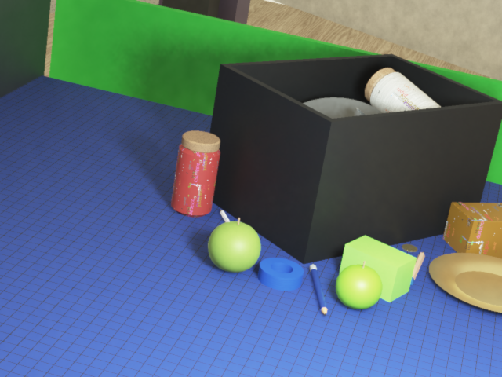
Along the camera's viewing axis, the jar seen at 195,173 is 5.3 ft out.
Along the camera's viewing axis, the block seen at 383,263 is 4.9 ft out.
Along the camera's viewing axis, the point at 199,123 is 6.8 ft out.
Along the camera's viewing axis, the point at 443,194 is 5.6 ft out.
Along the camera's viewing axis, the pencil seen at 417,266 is 5.2 ft out.
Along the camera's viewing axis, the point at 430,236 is 5.7 ft out.
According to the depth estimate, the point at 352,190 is 5.2 ft from the camera.
